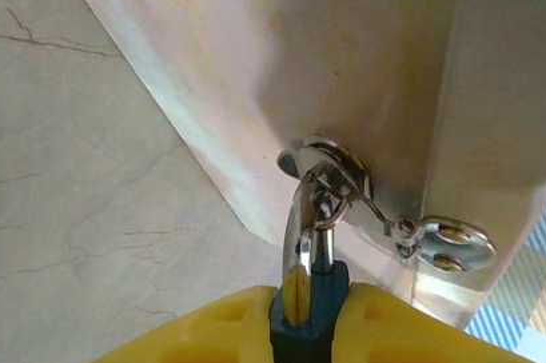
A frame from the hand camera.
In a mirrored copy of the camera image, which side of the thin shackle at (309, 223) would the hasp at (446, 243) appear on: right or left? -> left
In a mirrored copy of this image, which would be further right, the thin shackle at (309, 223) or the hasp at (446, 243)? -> the thin shackle
